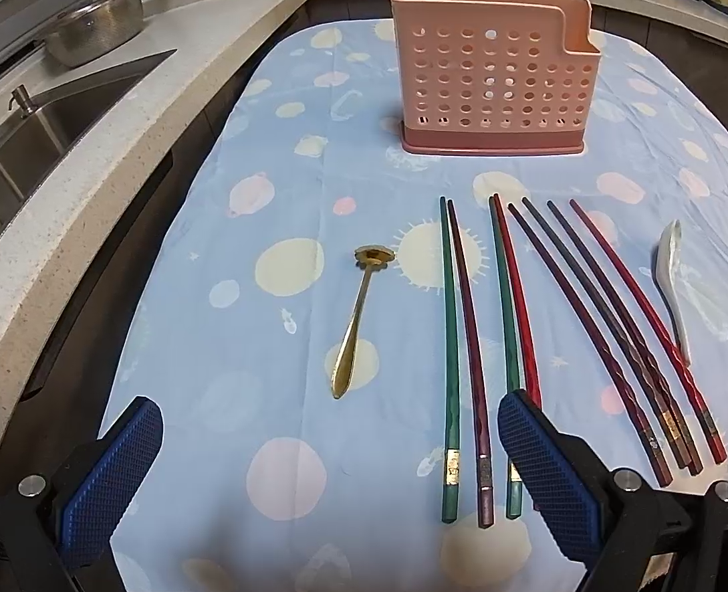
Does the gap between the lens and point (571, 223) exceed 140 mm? yes
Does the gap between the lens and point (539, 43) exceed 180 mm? yes
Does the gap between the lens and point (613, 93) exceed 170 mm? yes
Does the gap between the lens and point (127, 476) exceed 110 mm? no
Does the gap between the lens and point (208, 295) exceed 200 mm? yes
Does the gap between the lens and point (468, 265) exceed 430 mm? no
